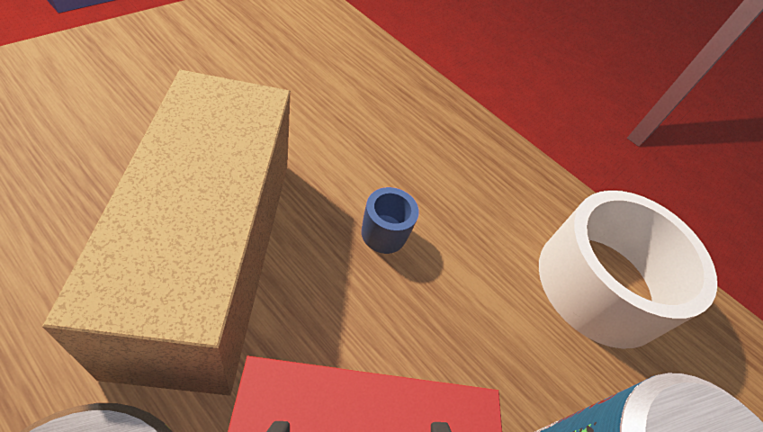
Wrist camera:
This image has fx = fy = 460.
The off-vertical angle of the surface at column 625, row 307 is 1°.
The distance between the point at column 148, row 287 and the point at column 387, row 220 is 0.161 metres.
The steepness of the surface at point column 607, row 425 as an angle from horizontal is 90°.
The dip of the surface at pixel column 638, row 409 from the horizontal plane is 45°.
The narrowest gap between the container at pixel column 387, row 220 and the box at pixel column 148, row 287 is 0.057 metres.
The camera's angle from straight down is 38°.
